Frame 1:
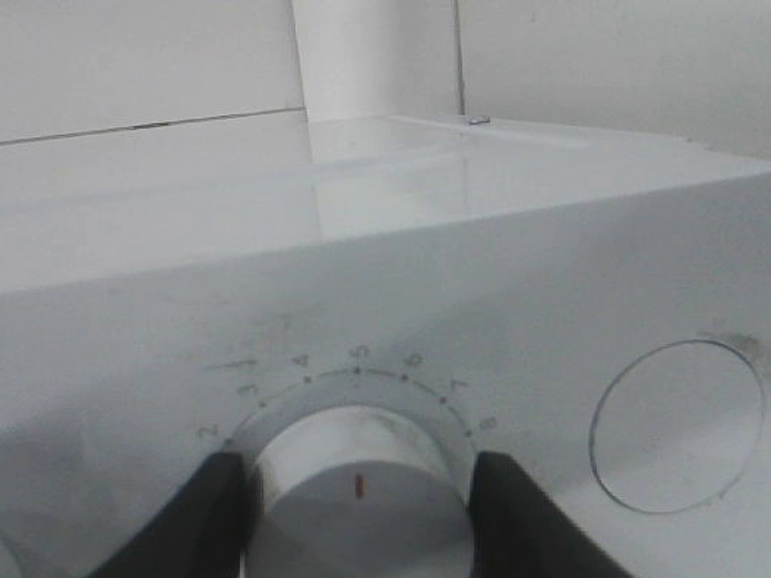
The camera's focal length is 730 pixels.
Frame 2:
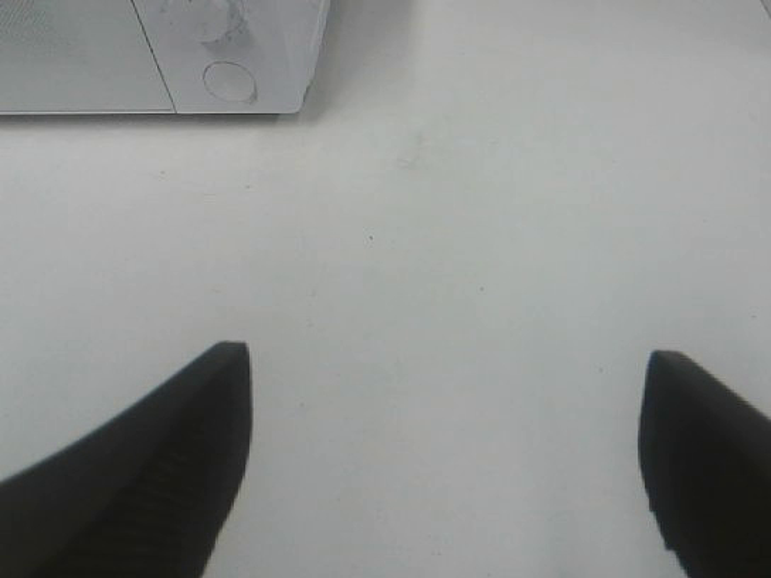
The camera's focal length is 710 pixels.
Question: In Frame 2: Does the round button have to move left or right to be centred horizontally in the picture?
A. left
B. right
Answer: B. right

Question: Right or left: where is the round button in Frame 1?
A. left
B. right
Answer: B. right

